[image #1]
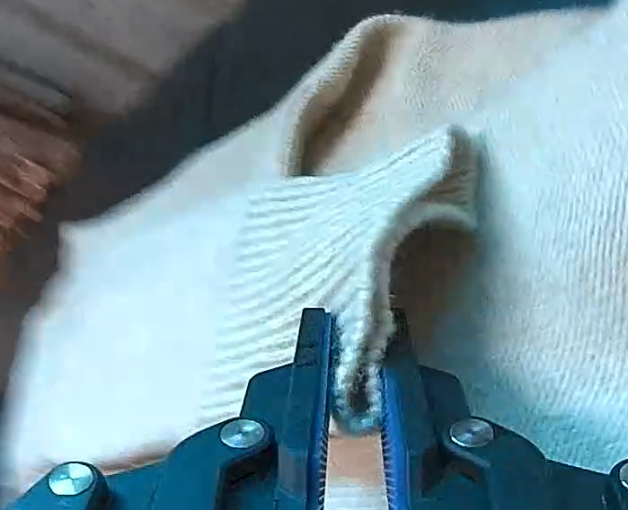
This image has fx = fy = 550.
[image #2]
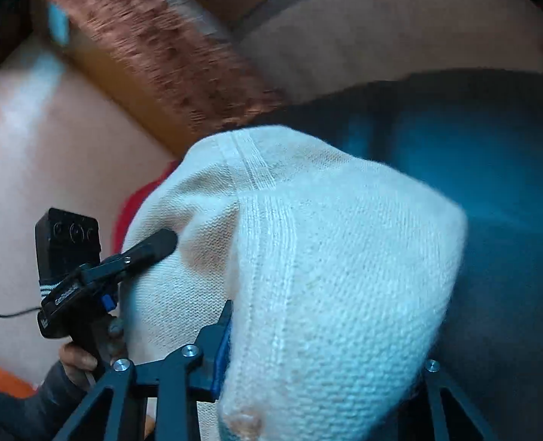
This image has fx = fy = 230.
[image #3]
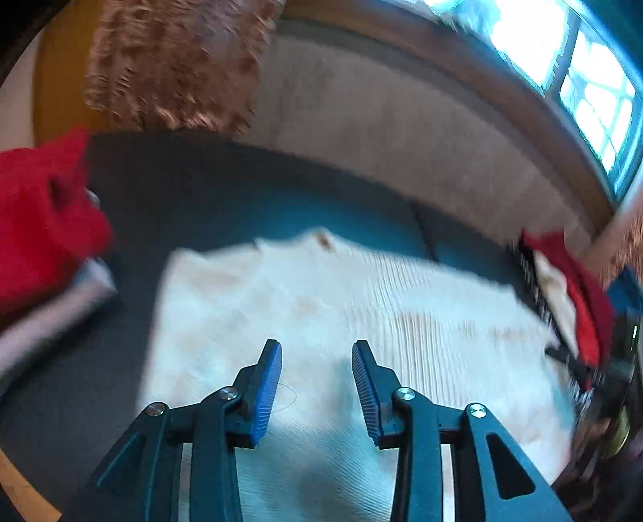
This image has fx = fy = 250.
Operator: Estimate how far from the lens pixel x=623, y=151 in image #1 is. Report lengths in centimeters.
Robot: That's 11.8 cm.
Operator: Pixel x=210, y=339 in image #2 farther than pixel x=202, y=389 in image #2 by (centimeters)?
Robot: It's 2.2 cm farther away.
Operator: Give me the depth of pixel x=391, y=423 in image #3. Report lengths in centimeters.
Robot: Roughly 6.5 cm from the viewpoint.
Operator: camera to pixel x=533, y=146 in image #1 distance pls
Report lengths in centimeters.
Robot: 14.2 cm from the camera.
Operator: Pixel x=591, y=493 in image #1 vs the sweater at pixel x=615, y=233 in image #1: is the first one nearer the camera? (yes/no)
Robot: Yes.
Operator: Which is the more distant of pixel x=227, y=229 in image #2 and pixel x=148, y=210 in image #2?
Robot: Pixel x=148, y=210 in image #2, it's more distant.
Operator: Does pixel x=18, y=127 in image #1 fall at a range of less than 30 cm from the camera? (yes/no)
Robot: No.
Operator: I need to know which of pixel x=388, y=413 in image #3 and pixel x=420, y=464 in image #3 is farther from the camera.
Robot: I think pixel x=388, y=413 in image #3.
